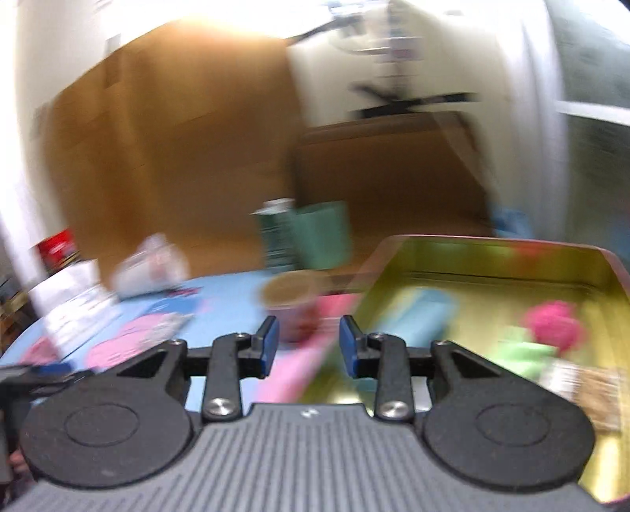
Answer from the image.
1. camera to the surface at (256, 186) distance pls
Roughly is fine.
Its depth is about 0.54m.
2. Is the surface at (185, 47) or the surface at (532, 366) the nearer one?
The surface at (532, 366) is nearer.
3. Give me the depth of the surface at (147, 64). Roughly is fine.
0.44m, roughly.
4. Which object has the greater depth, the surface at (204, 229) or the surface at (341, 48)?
The surface at (204, 229) is further.
